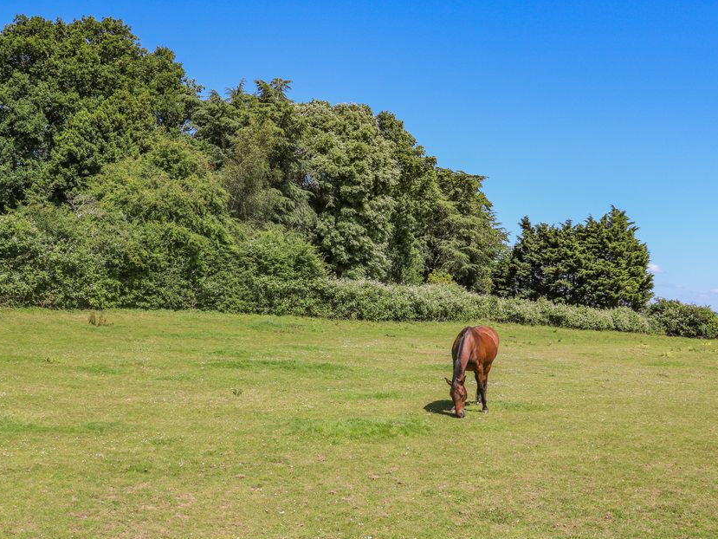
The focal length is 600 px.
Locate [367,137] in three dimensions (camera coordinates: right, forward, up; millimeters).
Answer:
(765, 52876, 11628)

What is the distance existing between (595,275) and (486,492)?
55.3 metres

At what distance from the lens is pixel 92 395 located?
16.6 m

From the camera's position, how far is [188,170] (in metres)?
42.4

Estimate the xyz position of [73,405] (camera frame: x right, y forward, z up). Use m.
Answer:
(-7.39, 15.34, -3.53)

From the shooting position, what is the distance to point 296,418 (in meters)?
14.7

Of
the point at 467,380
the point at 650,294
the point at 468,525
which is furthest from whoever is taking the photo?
the point at 650,294

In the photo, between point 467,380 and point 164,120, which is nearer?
point 467,380

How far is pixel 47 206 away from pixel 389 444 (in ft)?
131

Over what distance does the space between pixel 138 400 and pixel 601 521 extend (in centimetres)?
1220

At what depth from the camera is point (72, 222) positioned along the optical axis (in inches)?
1419

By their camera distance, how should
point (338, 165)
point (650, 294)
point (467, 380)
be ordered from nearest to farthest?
point (467, 380), point (338, 165), point (650, 294)

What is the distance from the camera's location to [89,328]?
28449mm

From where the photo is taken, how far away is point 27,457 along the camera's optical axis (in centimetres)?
1118

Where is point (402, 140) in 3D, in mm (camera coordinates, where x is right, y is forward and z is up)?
(4157, 57592, 12332)

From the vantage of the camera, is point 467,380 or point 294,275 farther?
point 294,275

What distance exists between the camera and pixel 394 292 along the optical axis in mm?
43047

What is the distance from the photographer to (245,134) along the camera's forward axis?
46786mm

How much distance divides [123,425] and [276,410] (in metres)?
3.84

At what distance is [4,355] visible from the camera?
2096cm

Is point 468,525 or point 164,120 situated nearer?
point 468,525

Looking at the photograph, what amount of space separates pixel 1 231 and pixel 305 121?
85.9 ft

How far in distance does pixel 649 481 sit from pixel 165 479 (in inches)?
340
